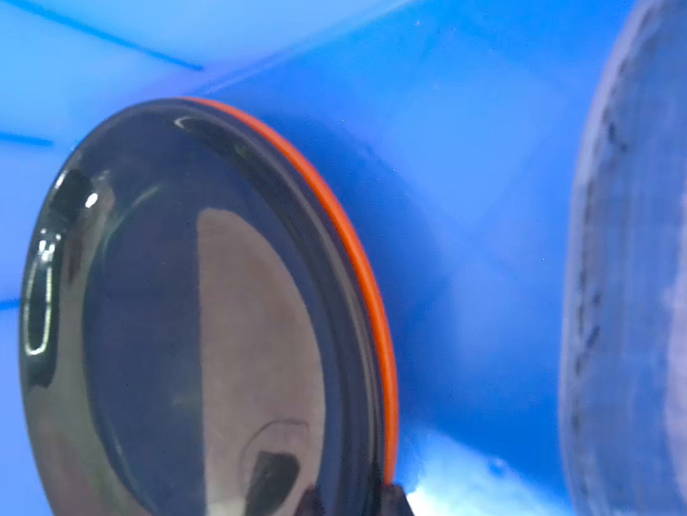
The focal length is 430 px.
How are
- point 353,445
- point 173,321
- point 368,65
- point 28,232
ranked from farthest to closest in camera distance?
point 28,232 > point 173,321 > point 368,65 > point 353,445

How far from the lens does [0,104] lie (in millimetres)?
135

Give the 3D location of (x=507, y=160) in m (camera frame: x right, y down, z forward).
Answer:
(0.037, -0.020, 0.096)

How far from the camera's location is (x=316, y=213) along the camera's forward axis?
9.6 centimetres

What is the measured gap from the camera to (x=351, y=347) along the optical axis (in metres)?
0.090

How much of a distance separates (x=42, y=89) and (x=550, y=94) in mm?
140

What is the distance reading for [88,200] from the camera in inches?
5.55

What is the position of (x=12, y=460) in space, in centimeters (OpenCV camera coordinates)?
(-12.2, 7.0, 15.7)

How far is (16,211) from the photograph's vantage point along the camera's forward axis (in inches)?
6.45

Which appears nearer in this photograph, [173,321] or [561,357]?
[561,357]

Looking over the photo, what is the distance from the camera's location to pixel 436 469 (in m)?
0.110

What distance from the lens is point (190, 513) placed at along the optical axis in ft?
0.445

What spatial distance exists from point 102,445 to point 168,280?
0.064 metres

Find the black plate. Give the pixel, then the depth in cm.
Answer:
(184, 324), 13.3 cm

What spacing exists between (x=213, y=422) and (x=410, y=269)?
0.075m

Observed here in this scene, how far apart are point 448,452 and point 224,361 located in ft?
0.220

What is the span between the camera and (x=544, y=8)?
0.090m

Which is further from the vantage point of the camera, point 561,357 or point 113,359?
point 113,359
